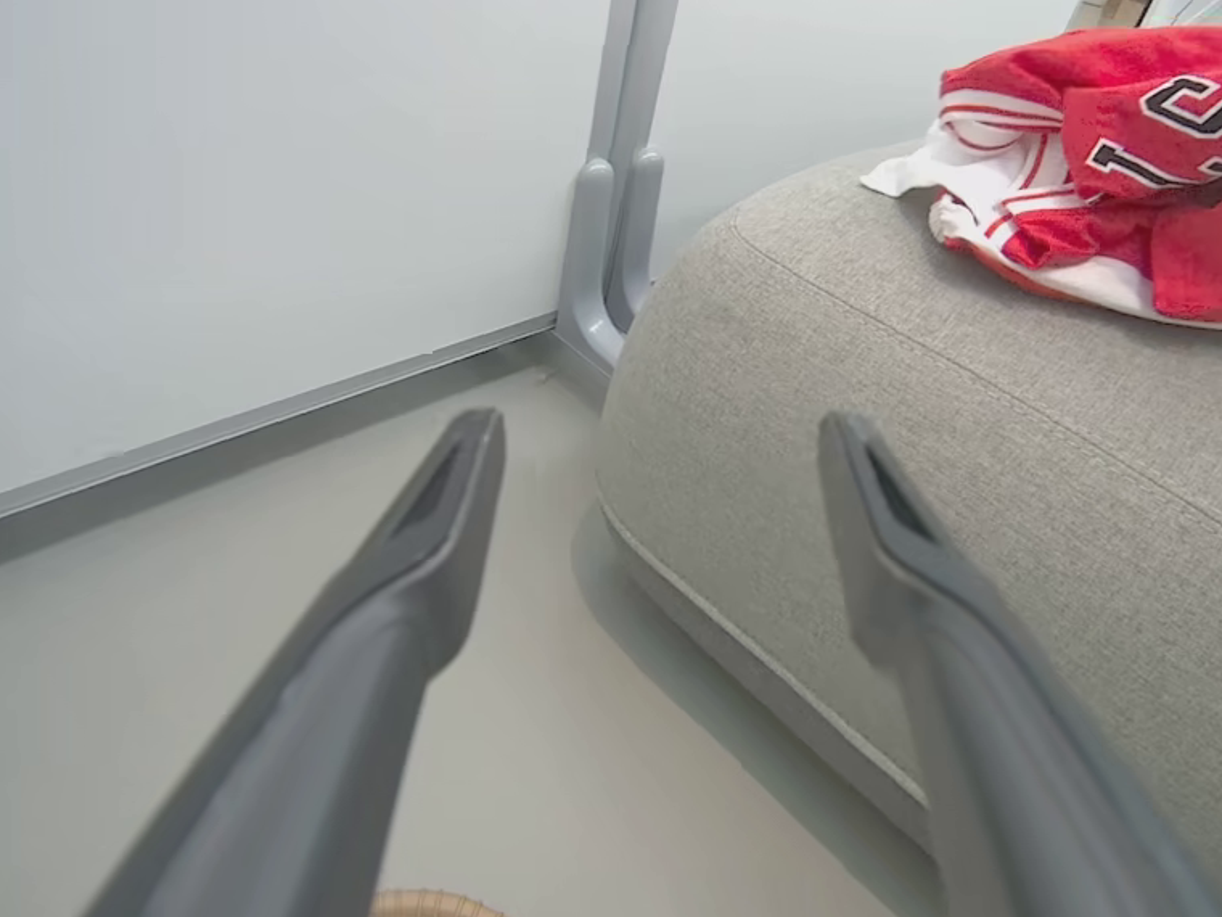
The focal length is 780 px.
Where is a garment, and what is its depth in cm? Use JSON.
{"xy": [1185, 171], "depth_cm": 33.4}
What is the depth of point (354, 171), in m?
0.547
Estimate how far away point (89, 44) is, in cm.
39.5
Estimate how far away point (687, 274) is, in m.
0.460
